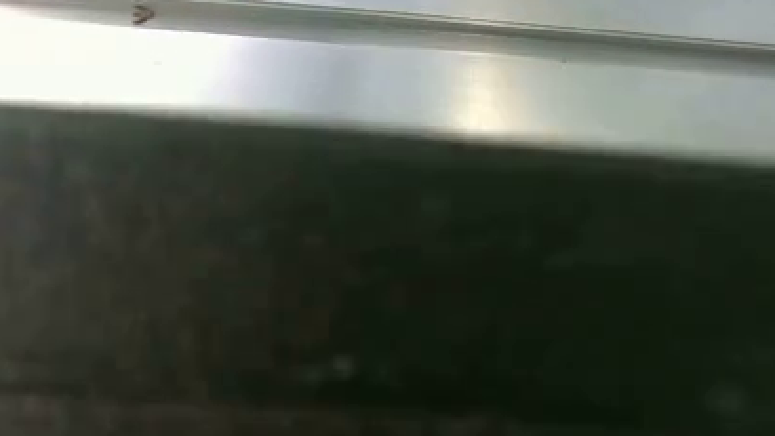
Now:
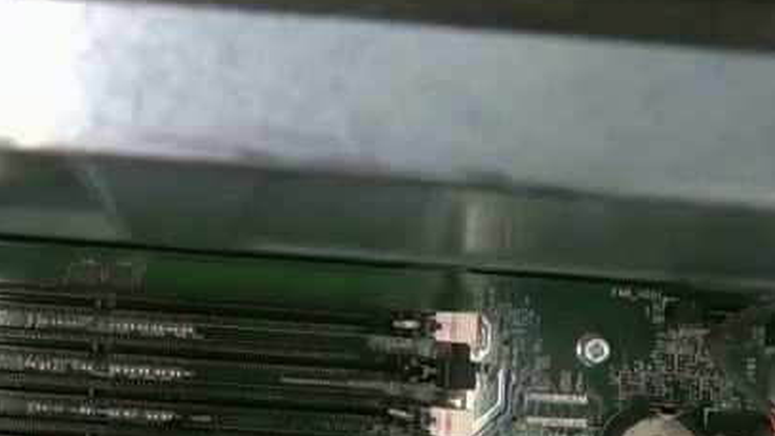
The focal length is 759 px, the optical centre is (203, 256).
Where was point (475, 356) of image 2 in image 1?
out of view
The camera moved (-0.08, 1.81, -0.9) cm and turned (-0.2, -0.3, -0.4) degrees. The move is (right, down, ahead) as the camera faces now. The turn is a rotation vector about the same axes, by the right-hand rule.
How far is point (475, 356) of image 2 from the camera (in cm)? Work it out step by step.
Same point in image 1: out of view, so can't triangulate
Estimated depth: about 18.0 cm
